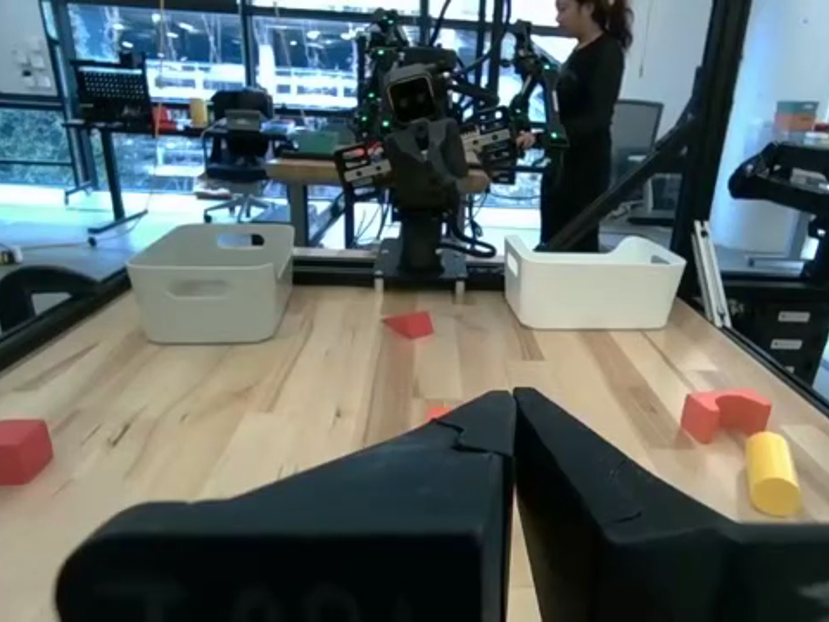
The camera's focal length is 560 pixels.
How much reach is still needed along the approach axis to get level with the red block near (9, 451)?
0.200 meters.
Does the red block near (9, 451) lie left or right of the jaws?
Left.
